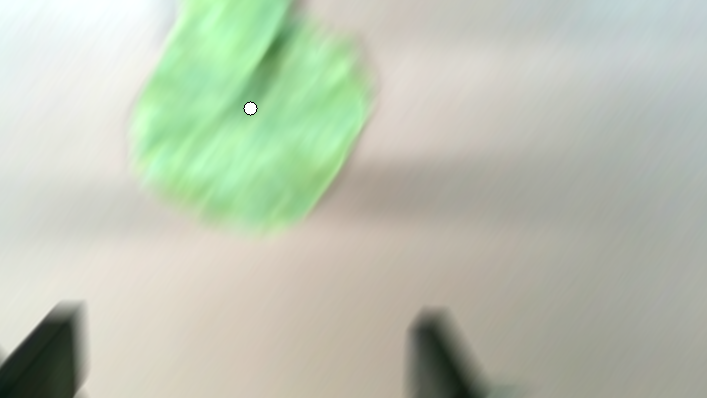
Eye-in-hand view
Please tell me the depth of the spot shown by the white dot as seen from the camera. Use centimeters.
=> approx. 27.0 cm
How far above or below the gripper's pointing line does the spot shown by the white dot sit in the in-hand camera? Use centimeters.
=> 6.4 cm up
